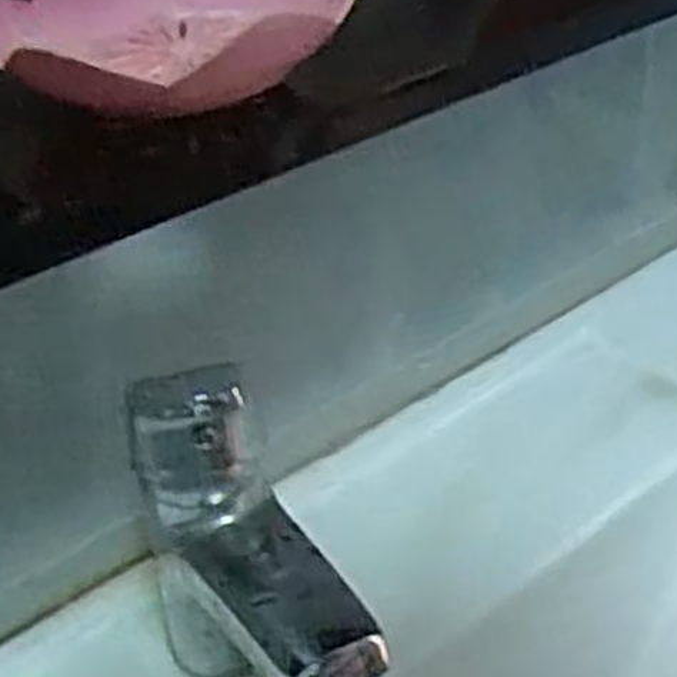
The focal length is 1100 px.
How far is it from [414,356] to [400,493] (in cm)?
7.4

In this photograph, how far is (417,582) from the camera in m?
0.488

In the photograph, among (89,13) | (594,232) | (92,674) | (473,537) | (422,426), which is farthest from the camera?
(594,232)

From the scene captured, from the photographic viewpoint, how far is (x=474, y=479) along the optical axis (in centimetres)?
53.3

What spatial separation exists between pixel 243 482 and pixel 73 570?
0.119 meters

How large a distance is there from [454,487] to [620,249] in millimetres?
211

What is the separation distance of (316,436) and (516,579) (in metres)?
0.115

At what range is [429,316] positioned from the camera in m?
0.559

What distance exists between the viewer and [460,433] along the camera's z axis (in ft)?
1.818

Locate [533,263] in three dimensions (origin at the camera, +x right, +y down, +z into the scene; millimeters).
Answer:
(109, -42, 608)

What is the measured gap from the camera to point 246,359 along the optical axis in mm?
493

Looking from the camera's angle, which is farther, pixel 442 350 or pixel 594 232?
pixel 594 232

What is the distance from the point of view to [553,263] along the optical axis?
2.036 feet

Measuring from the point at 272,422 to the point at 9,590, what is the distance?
0.132m

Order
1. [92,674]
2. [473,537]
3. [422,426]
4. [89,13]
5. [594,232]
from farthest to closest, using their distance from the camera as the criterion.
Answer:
[594,232] > [422,426] > [473,537] > [92,674] > [89,13]

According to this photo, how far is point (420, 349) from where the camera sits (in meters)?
0.561

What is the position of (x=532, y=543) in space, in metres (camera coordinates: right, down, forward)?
(0.089, 0.094, 0.506)

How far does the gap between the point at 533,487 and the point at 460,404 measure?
0.206 feet

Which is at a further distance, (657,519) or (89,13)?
(657,519)

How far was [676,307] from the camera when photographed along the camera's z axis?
631 millimetres

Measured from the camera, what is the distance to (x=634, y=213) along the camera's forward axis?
66.7cm

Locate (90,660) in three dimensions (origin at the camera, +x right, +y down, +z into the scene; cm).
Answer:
(-10.0, 13.0, 46.0)

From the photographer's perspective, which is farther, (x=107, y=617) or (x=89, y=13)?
(x=107, y=617)
